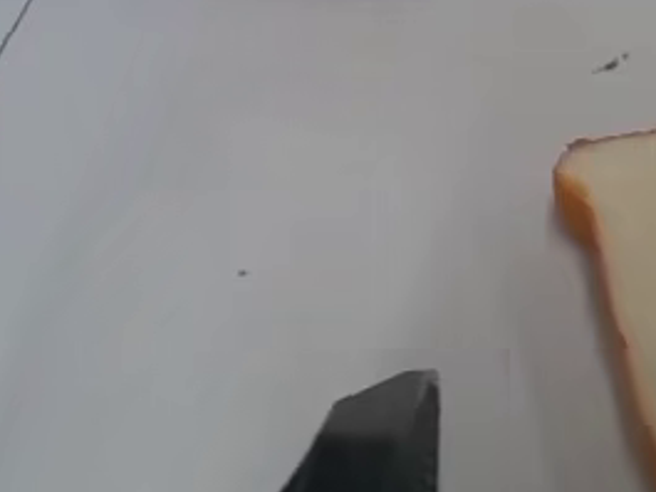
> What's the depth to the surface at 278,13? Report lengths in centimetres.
18.8
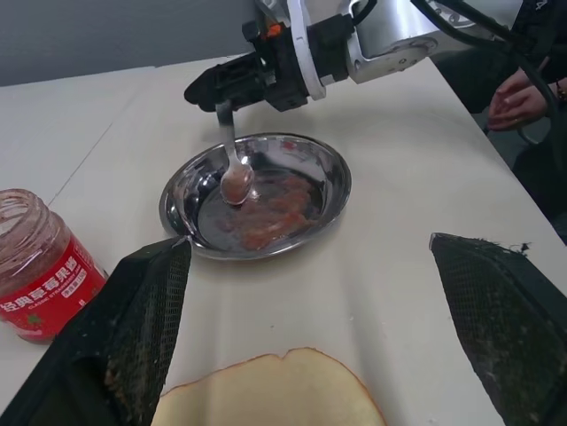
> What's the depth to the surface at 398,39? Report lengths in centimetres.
23.1
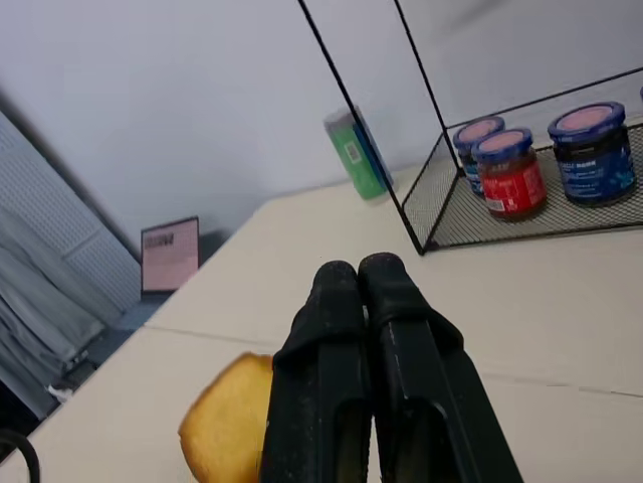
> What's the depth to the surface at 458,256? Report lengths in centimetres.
40.6
